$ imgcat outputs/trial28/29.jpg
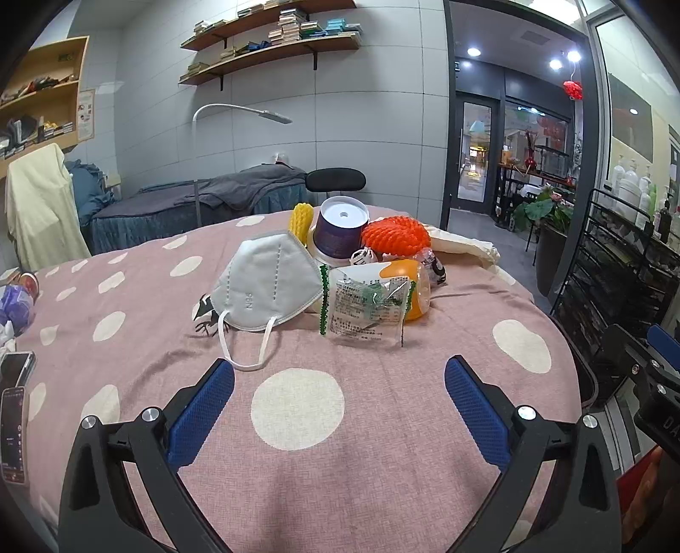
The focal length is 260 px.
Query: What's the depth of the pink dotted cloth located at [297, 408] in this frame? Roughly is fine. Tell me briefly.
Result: It's 16 cm away.
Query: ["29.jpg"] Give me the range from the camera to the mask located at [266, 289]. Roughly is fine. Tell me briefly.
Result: I'd say 24 cm.
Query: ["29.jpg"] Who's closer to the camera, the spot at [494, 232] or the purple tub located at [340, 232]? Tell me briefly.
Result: It's the purple tub located at [340, 232].
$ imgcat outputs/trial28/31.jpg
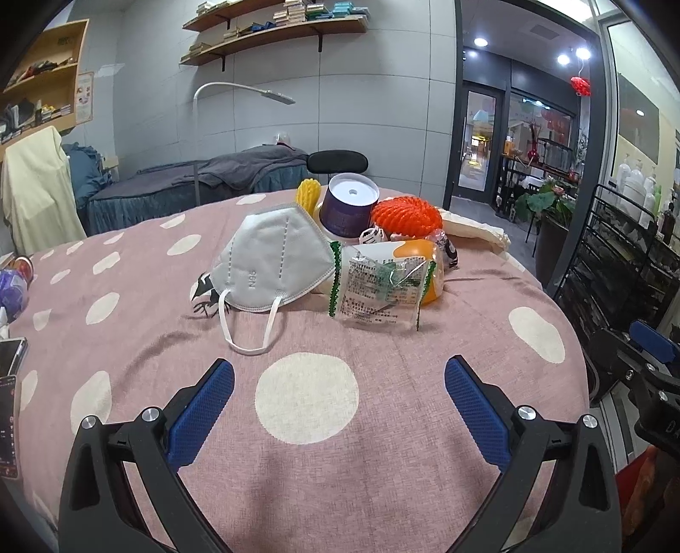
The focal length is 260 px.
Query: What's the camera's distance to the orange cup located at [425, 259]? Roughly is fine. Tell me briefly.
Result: 21 cm or so.
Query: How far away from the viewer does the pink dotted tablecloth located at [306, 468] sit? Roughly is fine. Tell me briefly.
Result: Estimated at 11 cm.
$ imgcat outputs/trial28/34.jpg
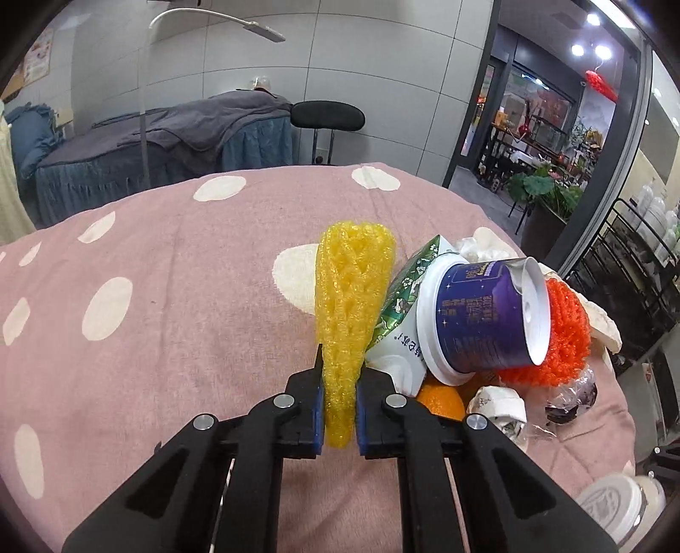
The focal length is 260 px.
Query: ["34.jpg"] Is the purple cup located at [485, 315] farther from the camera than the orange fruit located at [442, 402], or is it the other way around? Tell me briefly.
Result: That would be the orange fruit.
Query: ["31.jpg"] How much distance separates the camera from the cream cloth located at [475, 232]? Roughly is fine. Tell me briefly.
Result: 30 cm, roughly.
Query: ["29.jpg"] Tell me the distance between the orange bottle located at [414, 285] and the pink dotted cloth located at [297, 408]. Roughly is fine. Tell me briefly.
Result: Straight line: 14 cm.
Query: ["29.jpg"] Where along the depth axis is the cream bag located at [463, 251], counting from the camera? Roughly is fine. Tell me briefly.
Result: I'd say 32 cm.
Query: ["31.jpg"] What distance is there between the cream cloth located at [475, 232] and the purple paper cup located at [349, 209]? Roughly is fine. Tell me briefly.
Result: The distance is about 17 cm.
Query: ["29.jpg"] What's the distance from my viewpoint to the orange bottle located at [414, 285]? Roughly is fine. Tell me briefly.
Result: I'd estimate 22 cm.
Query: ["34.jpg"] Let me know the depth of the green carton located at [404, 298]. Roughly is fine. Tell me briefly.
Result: Close to 16 cm.
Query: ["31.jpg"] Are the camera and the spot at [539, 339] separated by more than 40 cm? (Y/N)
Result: N
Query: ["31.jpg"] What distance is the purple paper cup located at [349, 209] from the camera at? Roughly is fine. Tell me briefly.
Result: Somewhere near 29 cm.
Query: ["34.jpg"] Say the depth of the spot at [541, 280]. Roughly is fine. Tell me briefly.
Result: 13 cm.
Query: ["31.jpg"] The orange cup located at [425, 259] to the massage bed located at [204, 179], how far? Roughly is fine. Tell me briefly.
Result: About 89 cm.
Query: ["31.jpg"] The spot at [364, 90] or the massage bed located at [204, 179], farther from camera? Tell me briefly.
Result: I think the spot at [364, 90].
